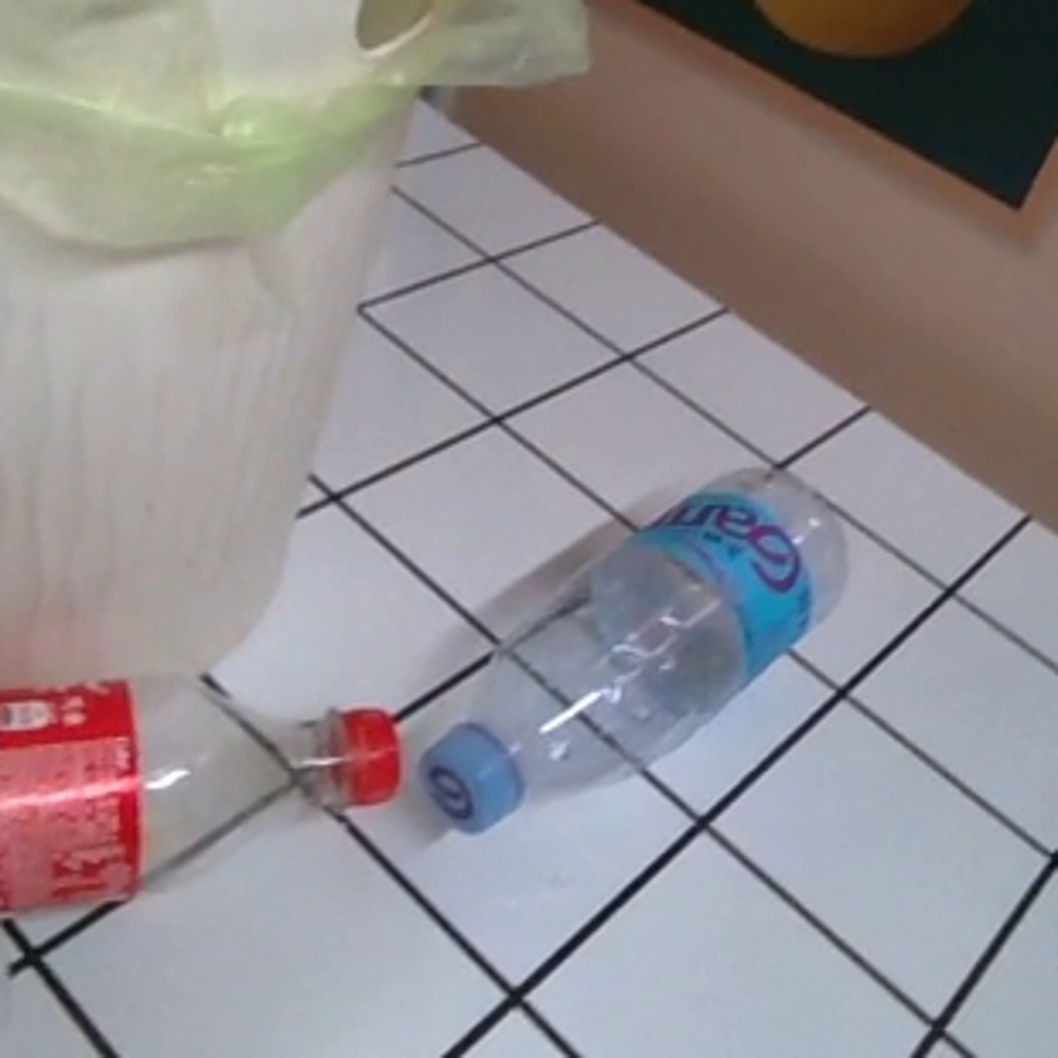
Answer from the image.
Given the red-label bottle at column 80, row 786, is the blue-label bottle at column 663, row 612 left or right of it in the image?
right
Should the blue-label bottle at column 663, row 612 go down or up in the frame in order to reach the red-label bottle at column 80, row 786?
down
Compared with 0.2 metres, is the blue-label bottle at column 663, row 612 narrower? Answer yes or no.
yes
